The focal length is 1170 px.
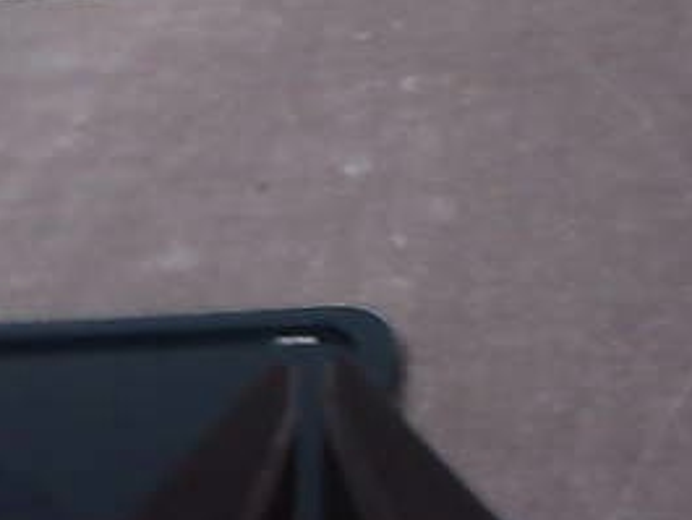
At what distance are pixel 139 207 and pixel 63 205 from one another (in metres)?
0.037

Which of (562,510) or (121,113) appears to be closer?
(562,510)

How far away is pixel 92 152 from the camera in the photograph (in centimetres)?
53.9

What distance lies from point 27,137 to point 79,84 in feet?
0.194

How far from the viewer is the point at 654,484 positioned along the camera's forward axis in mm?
321

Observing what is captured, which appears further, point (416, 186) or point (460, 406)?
point (416, 186)

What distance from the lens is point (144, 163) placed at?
1.707ft

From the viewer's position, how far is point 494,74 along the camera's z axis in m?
0.550

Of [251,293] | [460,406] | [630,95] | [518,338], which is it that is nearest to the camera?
[460,406]

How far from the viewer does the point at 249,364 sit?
380mm

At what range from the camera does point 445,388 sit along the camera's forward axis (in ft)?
1.196

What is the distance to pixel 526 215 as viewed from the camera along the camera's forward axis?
17.32 inches

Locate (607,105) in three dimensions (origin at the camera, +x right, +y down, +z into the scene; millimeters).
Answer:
(112, -66, 505)

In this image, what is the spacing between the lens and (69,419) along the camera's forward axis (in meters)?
0.369

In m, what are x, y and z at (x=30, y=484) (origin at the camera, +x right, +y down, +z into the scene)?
(-0.091, 0.064, 0.346)

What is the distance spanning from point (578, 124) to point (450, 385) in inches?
6.86

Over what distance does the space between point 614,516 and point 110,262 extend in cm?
22.0

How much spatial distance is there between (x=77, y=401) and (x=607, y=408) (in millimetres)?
162

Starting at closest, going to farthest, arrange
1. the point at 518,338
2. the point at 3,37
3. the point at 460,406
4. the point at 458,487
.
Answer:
1. the point at 458,487
2. the point at 460,406
3. the point at 518,338
4. the point at 3,37

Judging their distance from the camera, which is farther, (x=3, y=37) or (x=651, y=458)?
(x=3, y=37)

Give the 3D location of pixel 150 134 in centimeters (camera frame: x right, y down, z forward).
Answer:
(-9.2, -5.9, 54.7)

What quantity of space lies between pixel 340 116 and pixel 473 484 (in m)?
0.244

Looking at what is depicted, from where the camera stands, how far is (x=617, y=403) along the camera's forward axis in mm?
349
